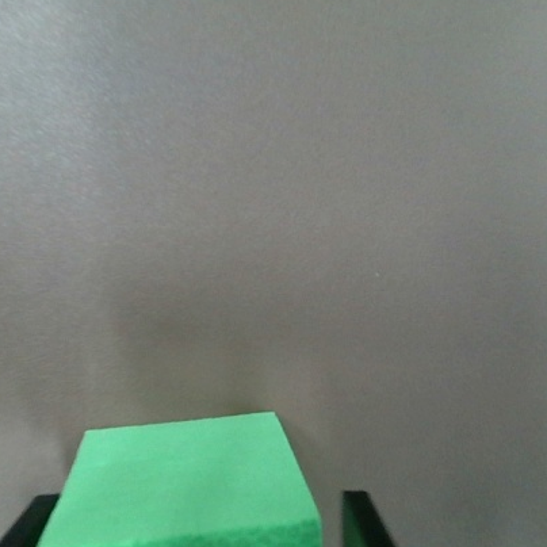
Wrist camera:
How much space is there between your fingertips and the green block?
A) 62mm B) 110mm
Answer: A)
